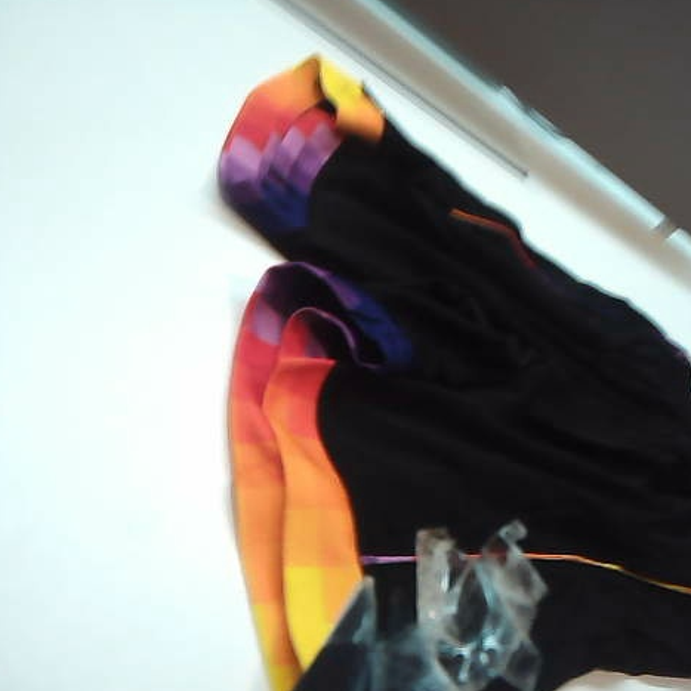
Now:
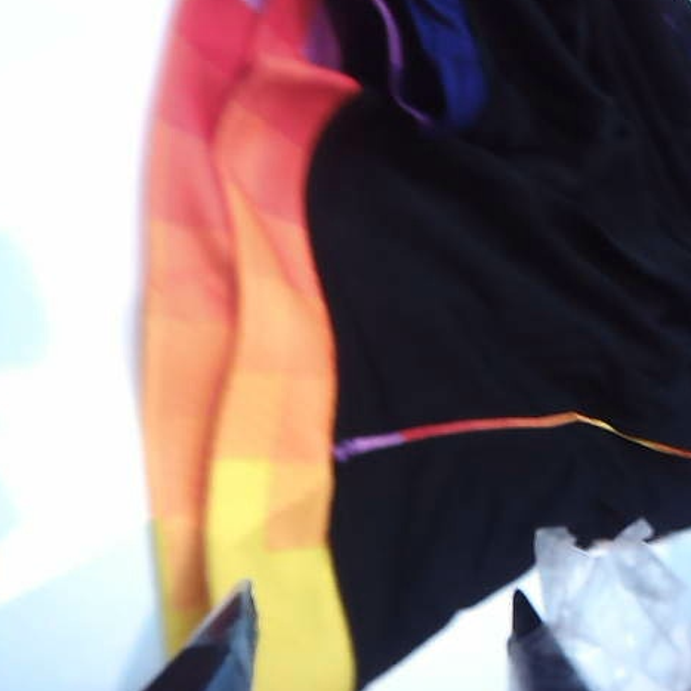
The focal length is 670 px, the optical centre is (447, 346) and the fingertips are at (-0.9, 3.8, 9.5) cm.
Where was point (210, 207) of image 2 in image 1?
[264, 432]
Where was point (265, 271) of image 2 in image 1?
[298, 458]
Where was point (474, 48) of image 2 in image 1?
[398, 328]
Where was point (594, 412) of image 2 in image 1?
[599, 555]
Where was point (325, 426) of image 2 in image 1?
[353, 546]
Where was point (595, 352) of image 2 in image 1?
[580, 508]
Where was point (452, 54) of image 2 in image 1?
[383, 333]
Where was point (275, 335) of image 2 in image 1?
[309, 492]
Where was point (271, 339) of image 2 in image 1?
[307, 494]
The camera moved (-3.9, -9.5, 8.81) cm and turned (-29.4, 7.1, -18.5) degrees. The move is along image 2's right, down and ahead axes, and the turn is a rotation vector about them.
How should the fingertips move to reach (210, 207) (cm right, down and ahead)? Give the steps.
Match in image 1: (264, 432)
Lens distortion: small
With the camera's turn undone = (264, 432) rotated by (29.4, -7.1, 18.5) degrees = (188, -15)
Shift in y = -15 − 207 = -222 px
Pixels from centre = -15 − 346 = -361 px
Depth = (focal length × move down − pixels from centre × move ahead) / shift = (670 × (-9.5) − (-361) × 8.81) / (-222) = (-6365 − (-3180.41)) / (-222) = -3184.59 / (-222) = 14.3 cm
Right of the camera = (x − centre x) × depth / focal length = (210 − 447) × 14.3 / 670 = -5.1 cm
Down from the camera = (y − centre y) × depth / focal length = (207 − 346) × 14.3 / 670 = -3.0 cm
Offset = (right, down, depth) − fingertips = (-5.1, -3.0, 14.3) − (-0.9, 3.8, 9.5) = (-4.2, -6.8, 4.8) cm
If I closed now, would that point be between the fingertips? no
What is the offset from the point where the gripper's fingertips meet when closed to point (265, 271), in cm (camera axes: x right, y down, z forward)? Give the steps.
Match in image 1: (298, 458)
Lens distortion: small
With the camera's turn undone = (298, 458) rotated by (29.4, -7.1, 18.5) degrees = (222, 30)
Shift in y = 30 − 271 = -241 px
Pixels from centre = 30 − 346 = -316 px
Depth = (focal length × move down − pixels from centre × move ahead) / shift = (670 × (-9.5) − (-316) × 8.81) / (-241) = (-6365 − (-2783.96)) / (-241) = -3581.04 / (-241) = 14.9 cm
Right of the camera = (x − centre x) × depth / focal length = (265 − 447) × 14.9 / 670 = -4.0 cm
Down from the camera = (y − centre y) × depth / focal length = (271 − 346) × 14.9 / 670 = -1.7 cm
Offset = (right, down, depth) − fingertips = (-4.0, -1.7, 14.9) − (-0.9, 3.8, 9.5) = (-3.1, -5.5, 5.4) cm
If I closed now, would that point be between the fingertips? no
